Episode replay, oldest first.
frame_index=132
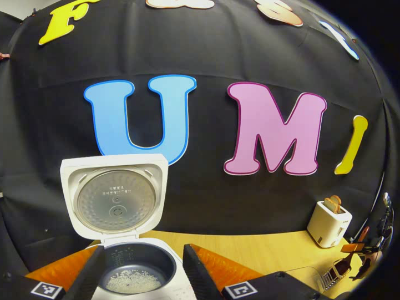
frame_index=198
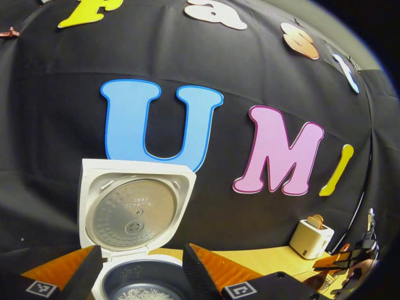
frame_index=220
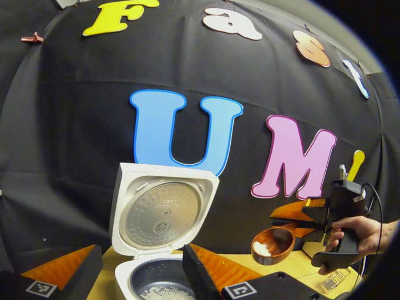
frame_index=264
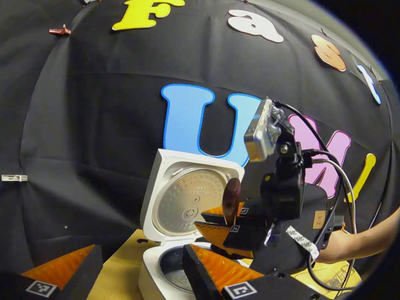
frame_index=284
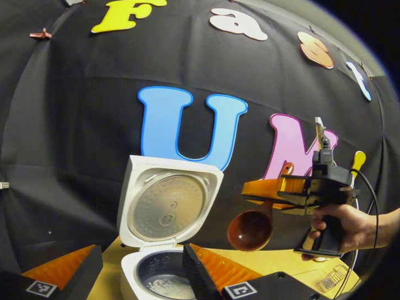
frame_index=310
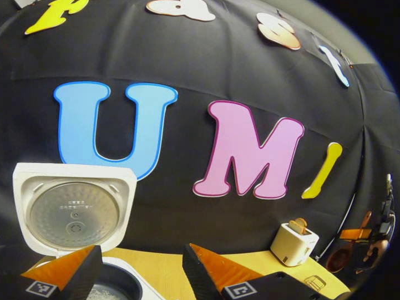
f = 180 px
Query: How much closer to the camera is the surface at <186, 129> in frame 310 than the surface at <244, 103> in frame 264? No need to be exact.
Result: 3 inches.
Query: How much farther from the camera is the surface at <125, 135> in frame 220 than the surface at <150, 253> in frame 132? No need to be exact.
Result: 4 inches.
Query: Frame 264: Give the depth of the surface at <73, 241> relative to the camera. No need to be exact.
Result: 20 inches.
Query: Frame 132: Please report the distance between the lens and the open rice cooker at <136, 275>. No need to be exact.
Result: 14 inches.
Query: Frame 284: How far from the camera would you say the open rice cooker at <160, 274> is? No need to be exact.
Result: 14 inches.
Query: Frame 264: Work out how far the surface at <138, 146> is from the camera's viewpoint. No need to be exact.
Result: 22 inches.
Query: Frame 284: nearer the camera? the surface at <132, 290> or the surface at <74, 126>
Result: The surface at <132, 290>.
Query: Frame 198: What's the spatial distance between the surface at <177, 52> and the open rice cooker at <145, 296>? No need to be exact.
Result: 29 inches.
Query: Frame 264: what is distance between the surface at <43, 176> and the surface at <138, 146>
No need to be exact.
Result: 15 inches.
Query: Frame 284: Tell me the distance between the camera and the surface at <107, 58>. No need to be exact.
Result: 18 inches.
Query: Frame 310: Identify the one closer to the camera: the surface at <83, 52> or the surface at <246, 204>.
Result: The surface at <83, 52>.
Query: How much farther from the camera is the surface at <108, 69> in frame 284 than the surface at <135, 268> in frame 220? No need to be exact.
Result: 8 inches.
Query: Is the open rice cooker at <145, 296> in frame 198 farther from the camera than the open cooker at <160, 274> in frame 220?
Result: No.
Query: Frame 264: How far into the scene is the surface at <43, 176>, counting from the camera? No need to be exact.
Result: 17 inches.
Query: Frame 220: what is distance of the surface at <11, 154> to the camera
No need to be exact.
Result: 13 inches.
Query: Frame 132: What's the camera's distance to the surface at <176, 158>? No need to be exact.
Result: 20 inches.
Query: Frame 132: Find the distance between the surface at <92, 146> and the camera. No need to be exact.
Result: 19 inches.
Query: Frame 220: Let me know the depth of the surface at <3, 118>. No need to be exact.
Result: 12 inches.
